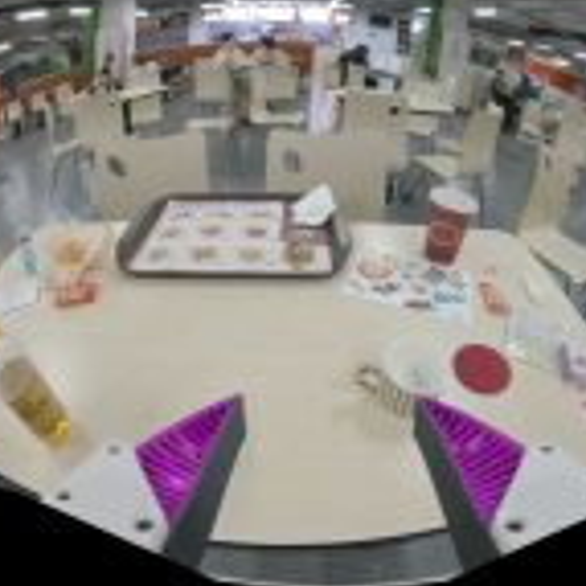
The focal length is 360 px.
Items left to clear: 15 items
I want to know how far the desk @ [264, 366] is from the camera. Answer in centimeters.
Answer: 45.4 cm
Tell me which of point [170, 489] and point [428, 293] is more distant from the lens.
Answer: point [428, 293]
How far does the camera sit from point [366, 59] (centimeters)?
Answer: 427.1 cm
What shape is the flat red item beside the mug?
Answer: It is round, like a disc.
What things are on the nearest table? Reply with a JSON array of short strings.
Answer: ["tray with a printed paper liner", "crumpled white paper", "red paper cup", "mug with a striped pattern", "flat red disc", "sheet of colorful stickers", "bottle of yellow liquid", "food in a paper wrapper", "small red packets"]
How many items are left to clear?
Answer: There are 15 items left to clear.
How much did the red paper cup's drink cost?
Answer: Can't tell from the photo.
